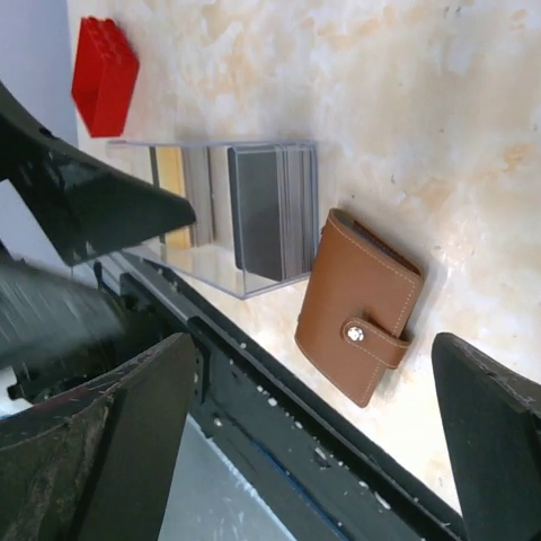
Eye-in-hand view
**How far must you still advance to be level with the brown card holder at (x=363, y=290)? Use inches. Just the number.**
3.9

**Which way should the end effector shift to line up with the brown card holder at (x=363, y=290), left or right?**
right

